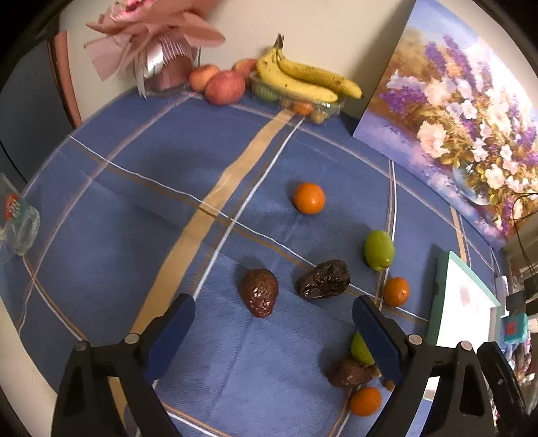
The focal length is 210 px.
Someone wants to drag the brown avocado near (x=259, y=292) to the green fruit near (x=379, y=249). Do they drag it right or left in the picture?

Right.

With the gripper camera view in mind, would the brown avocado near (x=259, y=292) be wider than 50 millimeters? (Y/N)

N.

